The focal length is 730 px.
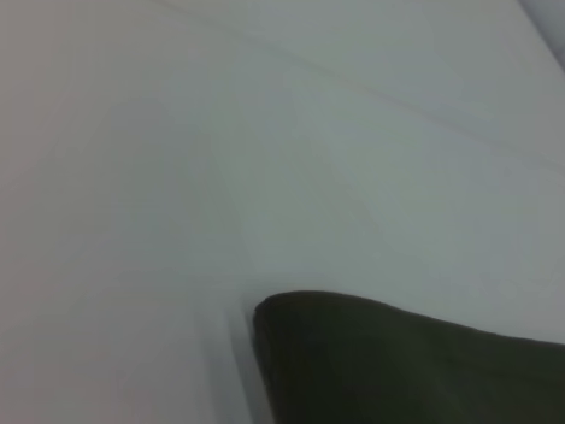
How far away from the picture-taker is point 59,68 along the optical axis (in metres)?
0.25

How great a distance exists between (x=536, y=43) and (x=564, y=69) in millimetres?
54

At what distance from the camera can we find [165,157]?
0.26 m

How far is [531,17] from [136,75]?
683 mm

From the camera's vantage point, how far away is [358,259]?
305mm

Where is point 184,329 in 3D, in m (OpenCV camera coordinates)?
(-0.029, 0.035, 0.218)

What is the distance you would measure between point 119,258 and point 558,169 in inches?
17.54

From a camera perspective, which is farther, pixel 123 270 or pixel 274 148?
pixel 274 148

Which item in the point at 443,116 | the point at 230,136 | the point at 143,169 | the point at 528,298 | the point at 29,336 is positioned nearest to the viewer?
the point at 29,336

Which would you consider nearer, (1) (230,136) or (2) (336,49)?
(1) (230,136)

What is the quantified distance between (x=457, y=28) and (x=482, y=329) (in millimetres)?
348

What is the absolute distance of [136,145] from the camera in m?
0.25

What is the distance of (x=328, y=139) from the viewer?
349 millimetres

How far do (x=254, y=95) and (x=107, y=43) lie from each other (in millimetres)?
75

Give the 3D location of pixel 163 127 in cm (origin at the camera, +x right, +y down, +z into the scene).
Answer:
(-4.4, -3.1, 26.8)

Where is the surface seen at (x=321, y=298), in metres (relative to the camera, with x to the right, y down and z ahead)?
(0.013, 0.030, 0.256)

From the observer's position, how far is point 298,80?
364mm

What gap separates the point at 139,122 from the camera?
10.24 inches

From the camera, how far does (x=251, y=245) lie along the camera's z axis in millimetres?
263

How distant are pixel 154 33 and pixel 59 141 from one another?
91 millimetres

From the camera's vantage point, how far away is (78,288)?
20.0 centimetres

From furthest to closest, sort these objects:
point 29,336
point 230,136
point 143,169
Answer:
point 230,136 > point 143,169 > point 29,336
